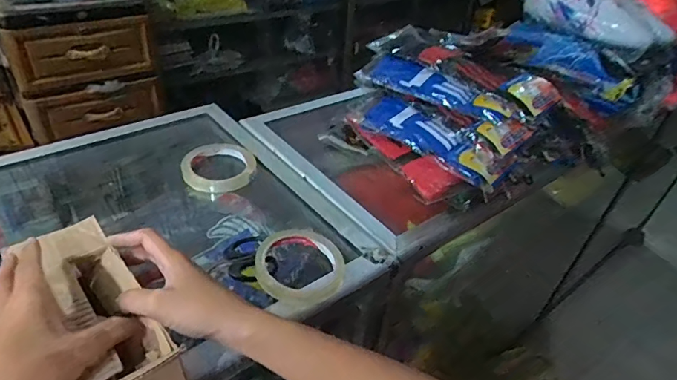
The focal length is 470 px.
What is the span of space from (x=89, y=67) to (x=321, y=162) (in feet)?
3.703

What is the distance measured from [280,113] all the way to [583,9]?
57.8 cm

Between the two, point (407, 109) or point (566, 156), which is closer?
point (407, 109)

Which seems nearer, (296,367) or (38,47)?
(296,367)

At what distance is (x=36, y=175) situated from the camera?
169.3 centimetres

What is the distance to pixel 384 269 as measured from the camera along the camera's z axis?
1.739 feet

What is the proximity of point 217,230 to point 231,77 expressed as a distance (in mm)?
1553

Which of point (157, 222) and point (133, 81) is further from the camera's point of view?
point (157, 222)

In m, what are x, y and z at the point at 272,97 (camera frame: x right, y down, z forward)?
(-0.311, -0.433, 2.187)

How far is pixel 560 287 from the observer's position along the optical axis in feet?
6.958

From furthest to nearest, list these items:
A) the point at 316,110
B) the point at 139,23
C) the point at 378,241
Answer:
1. the point at 139,23
2. the point at 316,110
3. the point at 378,241

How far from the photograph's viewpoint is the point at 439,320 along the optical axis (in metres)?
1.358

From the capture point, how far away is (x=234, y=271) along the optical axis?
0.494 m

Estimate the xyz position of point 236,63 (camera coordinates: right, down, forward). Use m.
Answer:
(-0.450, -0.558, 2.059)

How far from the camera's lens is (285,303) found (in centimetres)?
47.1

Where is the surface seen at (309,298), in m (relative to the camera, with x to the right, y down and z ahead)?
(-0.029, 0.111, 0.477)

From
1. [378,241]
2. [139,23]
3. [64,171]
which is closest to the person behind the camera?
[378,241]

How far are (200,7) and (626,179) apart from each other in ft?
5.897

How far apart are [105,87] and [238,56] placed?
62.1 cm

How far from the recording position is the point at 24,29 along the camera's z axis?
1.341m

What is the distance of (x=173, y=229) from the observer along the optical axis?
6.504 feet

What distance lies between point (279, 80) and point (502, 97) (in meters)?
1.612

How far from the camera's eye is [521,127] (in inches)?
24.96
